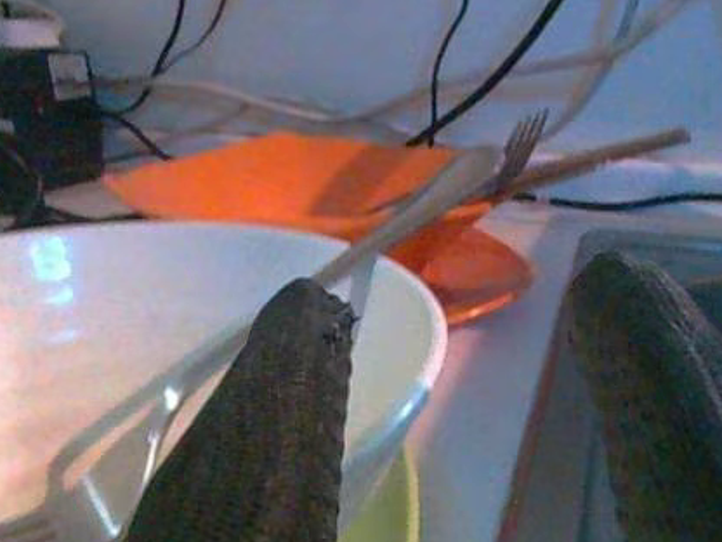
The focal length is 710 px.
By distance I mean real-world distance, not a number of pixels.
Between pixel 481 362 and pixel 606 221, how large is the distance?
0.736 feet

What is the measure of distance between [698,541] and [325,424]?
38 mm

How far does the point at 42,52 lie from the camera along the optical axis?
0.545 metres

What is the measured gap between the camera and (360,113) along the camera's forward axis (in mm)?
529

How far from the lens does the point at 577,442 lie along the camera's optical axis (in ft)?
0.789

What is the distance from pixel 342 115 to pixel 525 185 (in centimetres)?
26.9

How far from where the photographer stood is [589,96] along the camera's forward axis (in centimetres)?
47.6

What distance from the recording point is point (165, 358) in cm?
20.6

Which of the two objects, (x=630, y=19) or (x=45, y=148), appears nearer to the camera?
(x=630, y=19)

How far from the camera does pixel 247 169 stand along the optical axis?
1.359ft

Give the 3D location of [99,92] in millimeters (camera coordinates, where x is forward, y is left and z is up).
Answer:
(607, 223, 152)

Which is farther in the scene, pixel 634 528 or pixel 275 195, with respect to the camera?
pixel 275 195

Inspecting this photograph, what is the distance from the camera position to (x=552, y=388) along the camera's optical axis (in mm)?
273

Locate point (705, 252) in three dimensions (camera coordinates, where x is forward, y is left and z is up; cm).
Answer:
(41.0, -21.0, 1.1)

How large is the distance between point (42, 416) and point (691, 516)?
181 millimetres

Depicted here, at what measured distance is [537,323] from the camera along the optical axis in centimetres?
32.7

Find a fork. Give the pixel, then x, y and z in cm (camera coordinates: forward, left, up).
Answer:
(111, 452), at (18.4, 6.4, -4.7)

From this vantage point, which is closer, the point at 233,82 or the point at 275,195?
the point at 275,195
